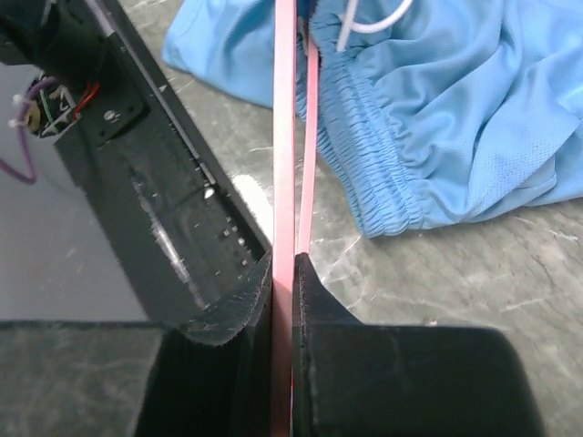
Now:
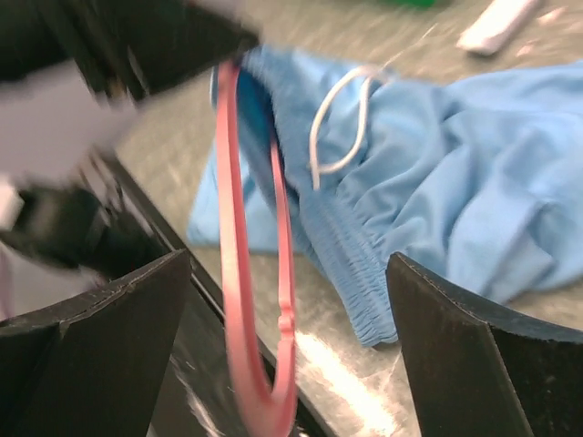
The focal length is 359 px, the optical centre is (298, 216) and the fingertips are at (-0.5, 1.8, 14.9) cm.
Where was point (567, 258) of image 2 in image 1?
[566, 181]
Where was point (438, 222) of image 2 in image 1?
[471, 125]
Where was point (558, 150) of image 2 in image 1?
out of view
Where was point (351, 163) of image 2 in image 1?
[386, 29]
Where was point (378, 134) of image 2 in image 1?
[424, 7]
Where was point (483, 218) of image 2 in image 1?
[518, 129]
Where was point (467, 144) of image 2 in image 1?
[518, 43]
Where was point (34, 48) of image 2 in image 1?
out of view
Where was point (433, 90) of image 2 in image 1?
out of view
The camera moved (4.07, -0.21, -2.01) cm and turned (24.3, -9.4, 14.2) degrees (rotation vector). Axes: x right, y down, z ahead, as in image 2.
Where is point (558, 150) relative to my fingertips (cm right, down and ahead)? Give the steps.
Match in image 1: out of view, so can't triangulate
Depth by eye ≈ 25.7 cm
Right of the camera ≈ 18.9 cm
Down from the camera ≈ -4.8 cm
Offset = (right, down, depth) − fingertips = (18.9, -4.8, 25.7) − (-0.5, 1.8, 14.9) = (19.4, -6.6, 10.8) cm
Between the fingers? no
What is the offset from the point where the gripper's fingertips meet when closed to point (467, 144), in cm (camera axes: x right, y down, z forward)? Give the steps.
Match in image 1: (518, 43)
Lens distortion: small
Corrected for the turn = (518, 43) rotated by (-24.3, 9.4, -14.2) degrees = (539, 145)
Shift in x = 539 − 467 = 72 px
Pixels from centre = 539 − 298 = 241 px
Depth = (focal length × move right − pixels from centre × move ahead) ÷ shift = (359 × 4.07 − 241 × (-2.01)) ÷ 72 = (1461.13 − (-484.41)) ÷ 72 = 1945.54 ÷ 72 = 27.0 cm
Right of the camera ≈ 12.8 cm
Down from the camera ≈ -5.5 cm
Offset = (right, down, depth) − fingertips = (12.8, -5.5, 27.0) − (-0.5, 1.8, 14.9) = (13.3, -7.3, 12.1) cm
Between the fingers? no
